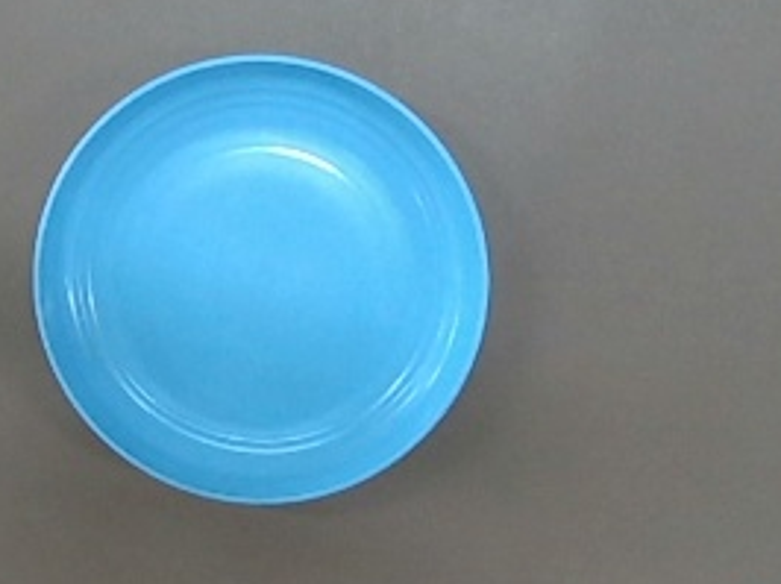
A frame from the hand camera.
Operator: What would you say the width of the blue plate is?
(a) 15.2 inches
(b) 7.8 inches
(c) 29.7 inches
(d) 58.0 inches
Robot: (b) 7.8 inches
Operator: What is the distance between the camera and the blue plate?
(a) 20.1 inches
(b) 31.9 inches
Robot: (a) 20.1 inches
